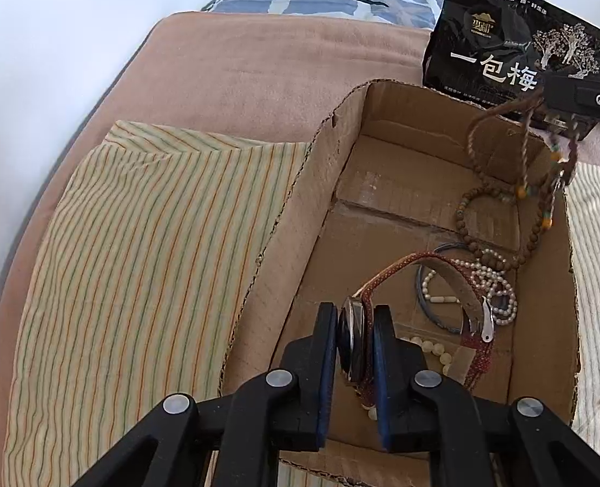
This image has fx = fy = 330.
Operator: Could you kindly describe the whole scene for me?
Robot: A black gripper holds a watch with a reddish patterned strap over an open cardboard box containing beaded jewellery and a dark bangle. The box rests on striped fabric, with a pinkish cloth behind it. A black package with white Chinese characters sits near the top right.
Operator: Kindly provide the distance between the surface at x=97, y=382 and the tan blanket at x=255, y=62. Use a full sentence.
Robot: The tan blanket at x=255, y=62 lies at a distance from the surface at x=97, y=382 of about 0.364m.
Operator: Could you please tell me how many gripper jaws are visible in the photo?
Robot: Two gripper jaws.
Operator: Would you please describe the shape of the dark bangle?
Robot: The dark bangle is a round ring.
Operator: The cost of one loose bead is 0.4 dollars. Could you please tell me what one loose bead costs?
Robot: One loose bead costs 0.4 dollars.
